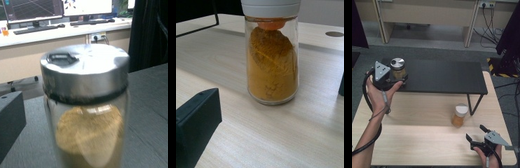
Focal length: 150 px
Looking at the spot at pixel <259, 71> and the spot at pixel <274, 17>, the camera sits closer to the spot at pixel <274, 17>.
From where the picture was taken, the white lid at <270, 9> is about 129 millimeters away.
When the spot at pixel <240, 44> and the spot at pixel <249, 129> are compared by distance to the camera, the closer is the spot at pixel <249, 129>.
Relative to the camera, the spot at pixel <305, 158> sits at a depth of 127 millimeters.
